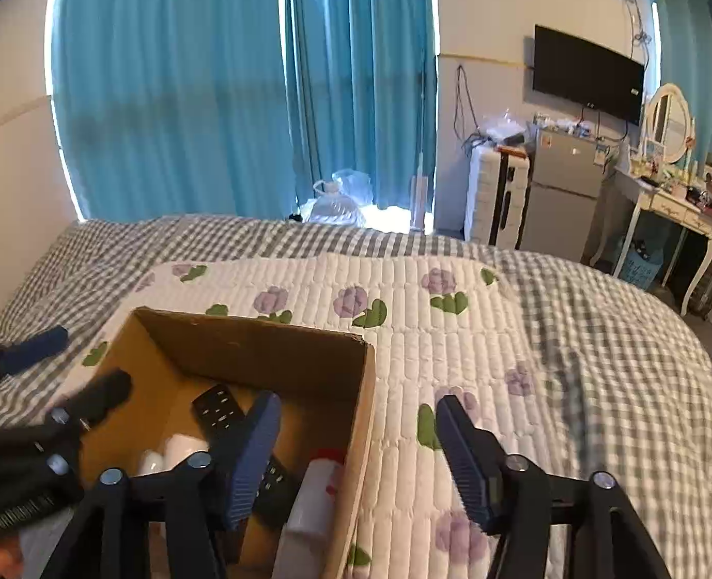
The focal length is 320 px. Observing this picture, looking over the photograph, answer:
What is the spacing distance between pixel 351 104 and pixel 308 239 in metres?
1.779

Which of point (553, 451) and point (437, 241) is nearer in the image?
point (553, 451)

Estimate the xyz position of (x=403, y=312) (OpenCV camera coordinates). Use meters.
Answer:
(0.054, 0.026, 0.358)

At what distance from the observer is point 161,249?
47.5 cm

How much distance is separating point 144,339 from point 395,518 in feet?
0.883

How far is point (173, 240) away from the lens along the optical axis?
49.9 cm

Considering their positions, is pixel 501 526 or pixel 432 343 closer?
pixel 501 526

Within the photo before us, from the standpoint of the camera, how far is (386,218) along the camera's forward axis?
216.3cm

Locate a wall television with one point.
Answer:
(587, 72)

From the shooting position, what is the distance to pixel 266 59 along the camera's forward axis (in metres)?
1.474

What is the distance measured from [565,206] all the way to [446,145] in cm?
80.7

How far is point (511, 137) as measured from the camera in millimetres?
1304

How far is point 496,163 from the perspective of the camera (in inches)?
53.59

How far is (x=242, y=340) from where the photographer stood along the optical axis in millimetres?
238

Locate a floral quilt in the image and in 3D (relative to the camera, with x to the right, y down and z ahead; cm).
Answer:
(462,330), at (11.6, 4.3, 33.1)

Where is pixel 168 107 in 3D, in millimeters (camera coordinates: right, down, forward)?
(-765, -768, 987)

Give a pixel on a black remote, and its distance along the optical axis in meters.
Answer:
(219, 408), 0.265 meters

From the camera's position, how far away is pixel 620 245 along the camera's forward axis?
137.4 centimetres

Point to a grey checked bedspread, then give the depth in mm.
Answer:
(617, 305), 335 mm

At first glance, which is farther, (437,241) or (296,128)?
(296,128)

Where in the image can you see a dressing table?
(669, 201)

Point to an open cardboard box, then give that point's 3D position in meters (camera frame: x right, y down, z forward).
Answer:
[255,341], at (-0.077, 0.039, 0.234)

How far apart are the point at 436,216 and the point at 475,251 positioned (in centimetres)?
172.4
